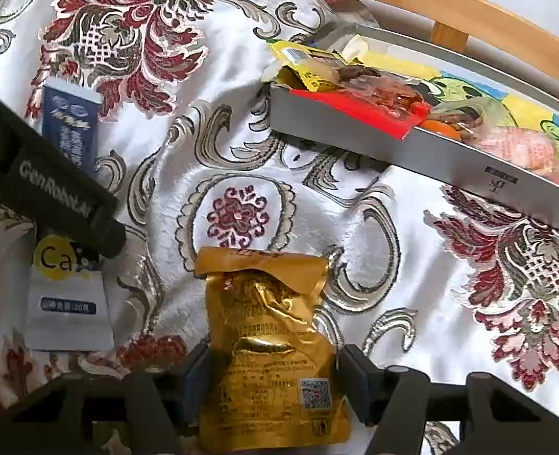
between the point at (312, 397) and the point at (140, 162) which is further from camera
the point at (140, 162)
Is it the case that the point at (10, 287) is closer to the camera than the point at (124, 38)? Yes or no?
yes
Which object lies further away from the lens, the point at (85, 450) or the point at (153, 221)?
the point at (153, 221)
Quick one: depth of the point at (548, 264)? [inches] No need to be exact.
8 inches
